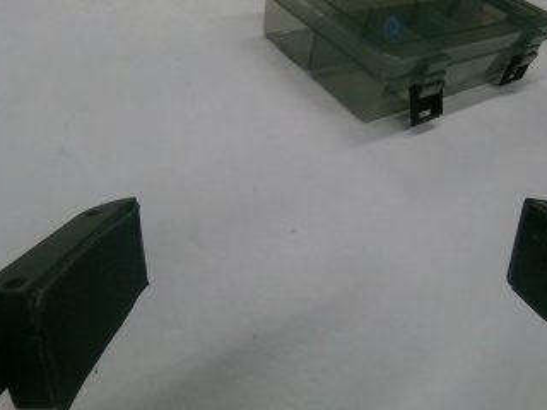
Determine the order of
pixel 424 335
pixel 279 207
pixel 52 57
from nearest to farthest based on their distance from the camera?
pixel 424 335 < pixel 279 207 < pixel 52 57

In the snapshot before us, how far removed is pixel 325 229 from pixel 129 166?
103 millimetres

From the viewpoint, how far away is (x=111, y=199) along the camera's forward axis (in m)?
0.17

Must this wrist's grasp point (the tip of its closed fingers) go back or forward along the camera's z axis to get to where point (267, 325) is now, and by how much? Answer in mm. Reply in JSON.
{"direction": "forward", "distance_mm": 34}

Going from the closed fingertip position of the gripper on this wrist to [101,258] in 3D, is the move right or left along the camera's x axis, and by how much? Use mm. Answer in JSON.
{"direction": "left", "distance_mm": 48}

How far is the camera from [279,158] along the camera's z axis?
0.679 ft

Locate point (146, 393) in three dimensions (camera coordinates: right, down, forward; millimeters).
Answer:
(-42, 63, 125)

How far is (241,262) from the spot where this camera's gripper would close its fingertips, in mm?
62

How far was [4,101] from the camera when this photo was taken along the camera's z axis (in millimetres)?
209

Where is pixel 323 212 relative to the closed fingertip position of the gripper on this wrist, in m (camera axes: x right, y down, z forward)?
(0.011, 0.002, 0.074)

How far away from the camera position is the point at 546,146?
0.816ft

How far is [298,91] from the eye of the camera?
0.825ft

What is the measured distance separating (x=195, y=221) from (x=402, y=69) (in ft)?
0.47

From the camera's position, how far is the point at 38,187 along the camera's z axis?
0.17m

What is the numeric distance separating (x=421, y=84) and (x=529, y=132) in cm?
10.3

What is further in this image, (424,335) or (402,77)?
(402,77)

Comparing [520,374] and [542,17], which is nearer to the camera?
[520,374]

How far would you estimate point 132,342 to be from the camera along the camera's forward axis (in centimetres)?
13.5

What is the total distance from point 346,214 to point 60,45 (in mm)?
222

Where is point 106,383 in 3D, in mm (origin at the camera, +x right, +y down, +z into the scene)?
(-56, 60, 126)

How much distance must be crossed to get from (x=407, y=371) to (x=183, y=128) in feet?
0.54

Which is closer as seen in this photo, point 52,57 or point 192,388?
point 192,388

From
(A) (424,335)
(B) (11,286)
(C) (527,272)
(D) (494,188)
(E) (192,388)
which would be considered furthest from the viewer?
(D) (494,188)

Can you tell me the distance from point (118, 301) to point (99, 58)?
0.22 m

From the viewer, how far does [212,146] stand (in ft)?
0.68

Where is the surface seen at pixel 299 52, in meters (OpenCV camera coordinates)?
(0.019, -0.109, 0.264)

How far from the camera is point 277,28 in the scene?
276 millimetres
